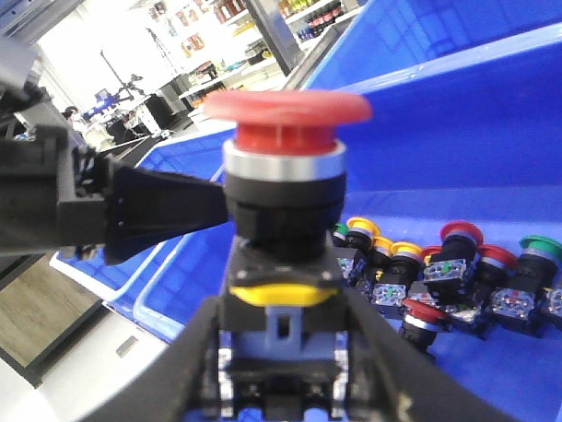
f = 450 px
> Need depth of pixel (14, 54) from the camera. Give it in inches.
Pixel (14, 54) sits about 9.4 in away.
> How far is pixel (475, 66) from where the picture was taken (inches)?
It's 15.3 in away.
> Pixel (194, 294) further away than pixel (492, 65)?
Yes
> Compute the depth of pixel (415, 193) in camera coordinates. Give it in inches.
22.5 in.
